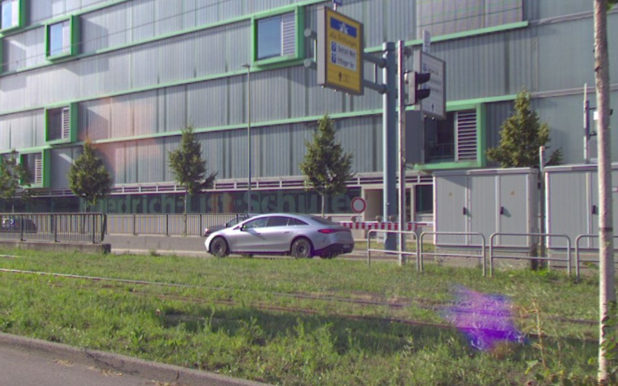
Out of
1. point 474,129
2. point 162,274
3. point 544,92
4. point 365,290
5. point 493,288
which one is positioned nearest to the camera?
point 365,290

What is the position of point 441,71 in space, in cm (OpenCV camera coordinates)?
(518, -471, 2865)

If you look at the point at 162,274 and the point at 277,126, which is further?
the point at 277,126

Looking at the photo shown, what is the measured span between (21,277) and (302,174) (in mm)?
30558

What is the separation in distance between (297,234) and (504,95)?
65.6 ft

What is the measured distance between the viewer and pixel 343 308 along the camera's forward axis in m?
10.3

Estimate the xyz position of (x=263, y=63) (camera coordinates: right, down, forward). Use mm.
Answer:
(-3004, -8195, 44946)

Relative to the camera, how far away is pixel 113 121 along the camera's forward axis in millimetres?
53603

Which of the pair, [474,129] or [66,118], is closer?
[474,129]

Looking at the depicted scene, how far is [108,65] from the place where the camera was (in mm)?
54180

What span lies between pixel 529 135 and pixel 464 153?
6.48 meters

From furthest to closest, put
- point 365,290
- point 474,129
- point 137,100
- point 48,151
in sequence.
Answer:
point 48,151 → point 137,100 → point 474,129 → point 365,290

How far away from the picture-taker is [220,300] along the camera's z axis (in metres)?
10.9

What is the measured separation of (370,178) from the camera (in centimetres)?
4155

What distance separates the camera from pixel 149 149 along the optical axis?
51.4m

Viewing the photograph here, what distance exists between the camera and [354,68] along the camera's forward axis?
22490 mm

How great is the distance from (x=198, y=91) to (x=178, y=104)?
2.08 metres

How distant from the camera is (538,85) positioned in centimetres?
3691

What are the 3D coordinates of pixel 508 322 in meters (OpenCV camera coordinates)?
(2.50, 1.60, 9.28)

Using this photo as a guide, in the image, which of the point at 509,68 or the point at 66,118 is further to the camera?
the point at 66,118

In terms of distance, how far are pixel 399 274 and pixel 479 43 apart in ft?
83.1

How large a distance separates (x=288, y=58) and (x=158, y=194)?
1474 centimetres

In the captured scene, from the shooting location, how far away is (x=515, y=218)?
51.9 feet
